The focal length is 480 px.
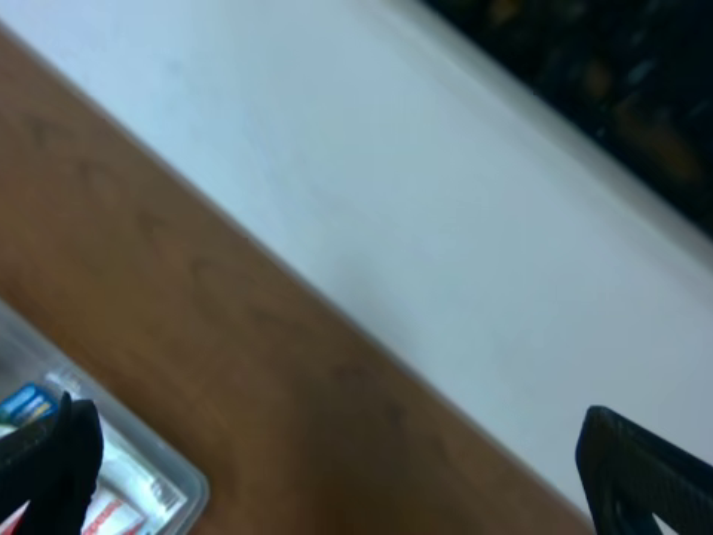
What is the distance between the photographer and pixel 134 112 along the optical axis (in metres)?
0.675

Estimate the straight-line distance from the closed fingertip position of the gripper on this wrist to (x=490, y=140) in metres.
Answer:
0.460

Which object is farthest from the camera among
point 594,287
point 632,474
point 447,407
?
point 447,407

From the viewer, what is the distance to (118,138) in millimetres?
703

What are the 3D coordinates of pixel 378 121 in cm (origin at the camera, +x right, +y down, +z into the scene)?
(2.3, -16.1, 53.0)

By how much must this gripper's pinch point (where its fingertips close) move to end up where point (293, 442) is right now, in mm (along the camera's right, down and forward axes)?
(-71, 172, 474)

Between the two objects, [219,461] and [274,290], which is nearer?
[219,461]

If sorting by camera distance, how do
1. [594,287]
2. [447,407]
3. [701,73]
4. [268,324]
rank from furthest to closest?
[447,407] > [268,324] > [594,287] > [701,73]

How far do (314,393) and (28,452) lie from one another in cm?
56.8

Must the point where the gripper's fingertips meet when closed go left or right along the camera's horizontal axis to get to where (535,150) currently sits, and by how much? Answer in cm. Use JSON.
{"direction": "right", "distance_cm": 18.4}

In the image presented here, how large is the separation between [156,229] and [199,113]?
166mm

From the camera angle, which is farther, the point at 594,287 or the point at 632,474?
the point at 594,287

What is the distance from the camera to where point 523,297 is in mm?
585

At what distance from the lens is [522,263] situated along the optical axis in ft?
1.846

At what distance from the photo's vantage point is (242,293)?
657 mm

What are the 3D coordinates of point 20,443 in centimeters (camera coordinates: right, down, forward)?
(-5.2, 2.7, 7.2)

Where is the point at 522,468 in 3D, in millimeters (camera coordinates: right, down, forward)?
(249, 303, 733)

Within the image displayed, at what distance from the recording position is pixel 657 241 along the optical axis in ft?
1.632

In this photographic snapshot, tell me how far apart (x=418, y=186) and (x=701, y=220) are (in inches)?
11.69

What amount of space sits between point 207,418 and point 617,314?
1.559 ft

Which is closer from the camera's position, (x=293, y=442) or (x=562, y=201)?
(x=562, y=201)

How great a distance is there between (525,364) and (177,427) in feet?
1.420

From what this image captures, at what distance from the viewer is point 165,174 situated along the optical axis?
71.1cm

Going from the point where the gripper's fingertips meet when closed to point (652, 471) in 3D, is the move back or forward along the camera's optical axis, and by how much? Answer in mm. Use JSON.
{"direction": "back", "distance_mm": 20}

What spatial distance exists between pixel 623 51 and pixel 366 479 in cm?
54.1

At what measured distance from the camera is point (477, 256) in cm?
57.8

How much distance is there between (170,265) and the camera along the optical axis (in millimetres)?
624
